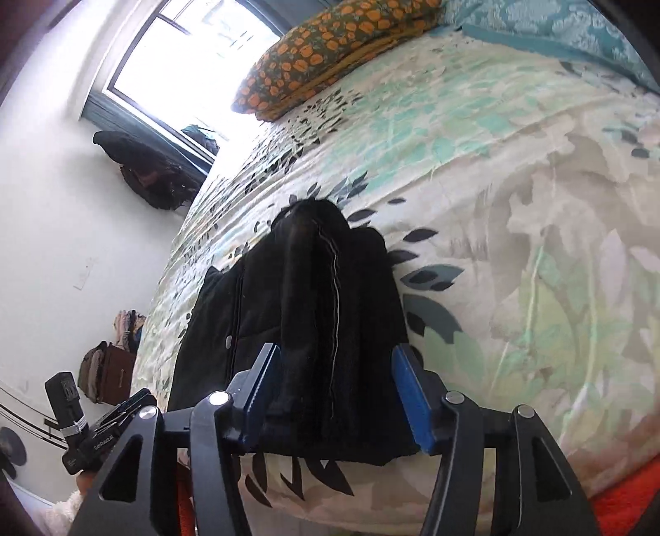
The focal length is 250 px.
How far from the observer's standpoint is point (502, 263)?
14.9cm

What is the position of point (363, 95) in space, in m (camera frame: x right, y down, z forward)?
(0.075, -0.486, 0.518)

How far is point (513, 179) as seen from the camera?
6.47 inches

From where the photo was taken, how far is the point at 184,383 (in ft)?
0.84

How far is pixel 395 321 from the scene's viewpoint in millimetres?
162

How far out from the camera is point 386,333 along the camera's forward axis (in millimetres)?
157

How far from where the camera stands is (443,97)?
0.30m

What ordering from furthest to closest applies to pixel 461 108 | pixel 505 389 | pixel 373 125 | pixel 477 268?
pixel 373 125 → pixel 461 108 → pixel 477 268 → pixel 505 389

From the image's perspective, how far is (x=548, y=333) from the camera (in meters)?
0.11

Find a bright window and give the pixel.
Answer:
(194, 50)

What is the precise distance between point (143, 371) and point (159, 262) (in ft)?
6.36

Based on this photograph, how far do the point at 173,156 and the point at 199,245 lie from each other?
7.723 ft

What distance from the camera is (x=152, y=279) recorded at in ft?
6.39

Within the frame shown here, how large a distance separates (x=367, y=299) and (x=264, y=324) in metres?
0.08

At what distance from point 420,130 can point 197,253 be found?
631mm

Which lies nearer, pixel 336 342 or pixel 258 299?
pixel 336 342

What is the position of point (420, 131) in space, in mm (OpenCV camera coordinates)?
(120, -210, 290)

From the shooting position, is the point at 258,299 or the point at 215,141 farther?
the point at 215,141
